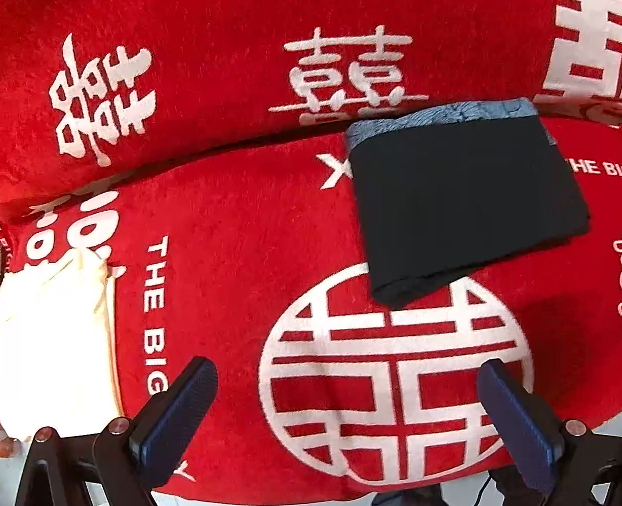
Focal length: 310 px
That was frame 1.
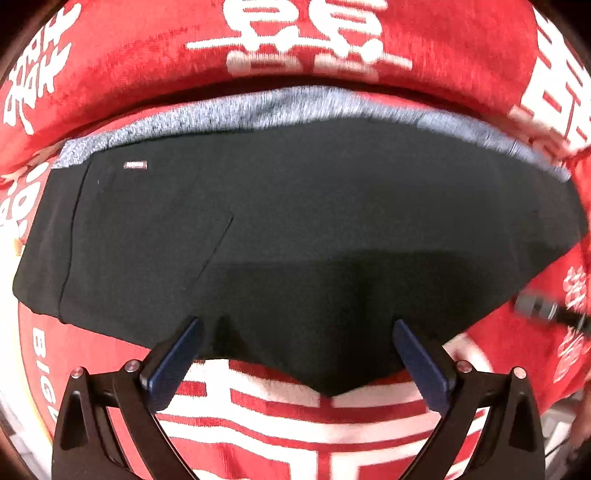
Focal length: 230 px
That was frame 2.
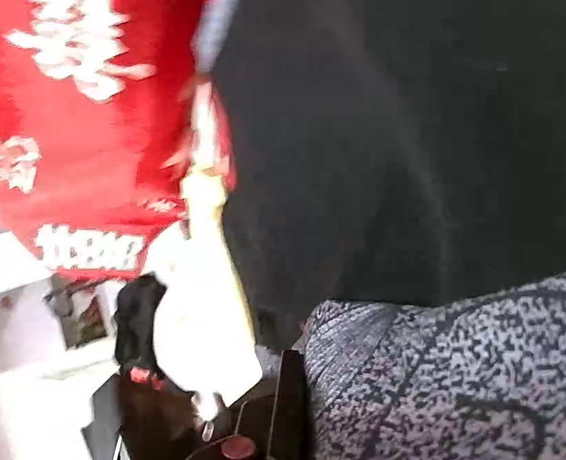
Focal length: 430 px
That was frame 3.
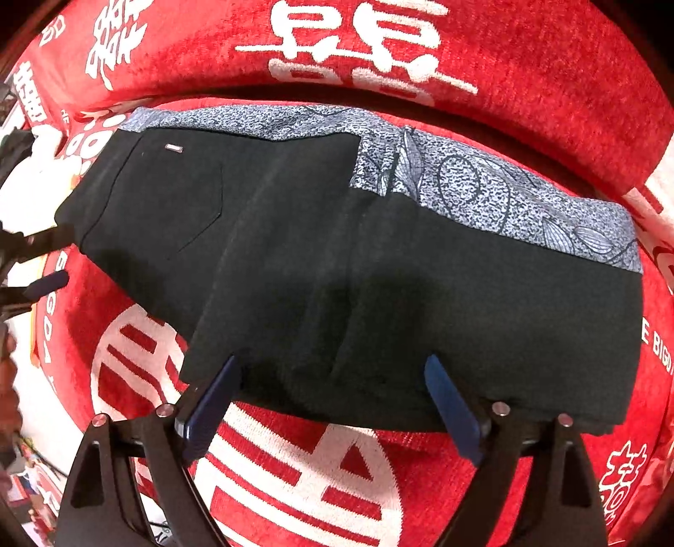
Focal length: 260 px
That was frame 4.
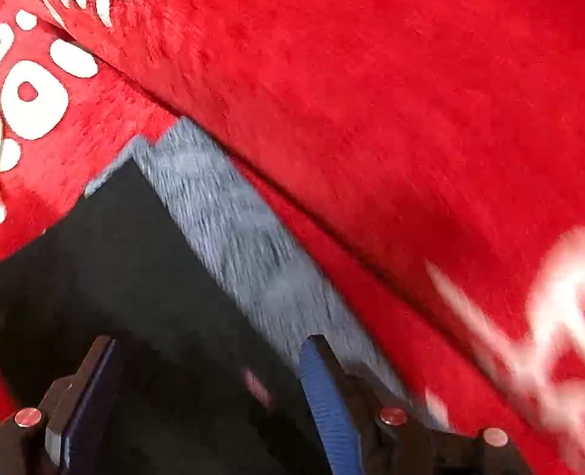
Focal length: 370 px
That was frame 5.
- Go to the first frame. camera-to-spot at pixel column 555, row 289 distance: 41 centimeters.
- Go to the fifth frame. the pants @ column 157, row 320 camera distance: 21 centimeters.
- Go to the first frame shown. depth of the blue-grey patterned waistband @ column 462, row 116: 49 centimeters.
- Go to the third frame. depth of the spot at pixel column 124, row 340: 138 centimeters.
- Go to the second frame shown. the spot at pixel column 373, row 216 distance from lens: 14 centimeters.
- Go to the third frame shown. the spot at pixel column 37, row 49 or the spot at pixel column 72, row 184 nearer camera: The spot at pixel column 37, row 49.
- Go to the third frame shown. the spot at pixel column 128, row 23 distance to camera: 43 centimeters.
